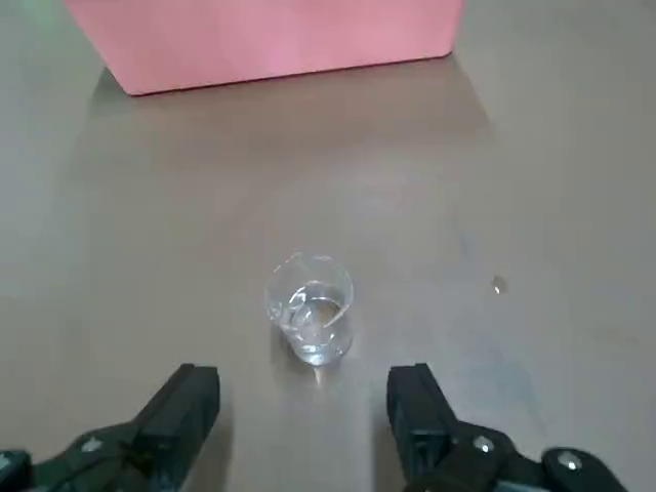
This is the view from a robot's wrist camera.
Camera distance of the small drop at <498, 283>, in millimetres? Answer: ~218 millimetres
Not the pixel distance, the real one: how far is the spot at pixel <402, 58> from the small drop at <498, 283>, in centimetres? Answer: ~22.9 centimetres
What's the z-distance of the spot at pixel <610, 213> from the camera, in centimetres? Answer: ~23.8 centimetres
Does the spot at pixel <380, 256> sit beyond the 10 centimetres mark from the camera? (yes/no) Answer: yes
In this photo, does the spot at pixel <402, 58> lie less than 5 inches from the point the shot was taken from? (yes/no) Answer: no
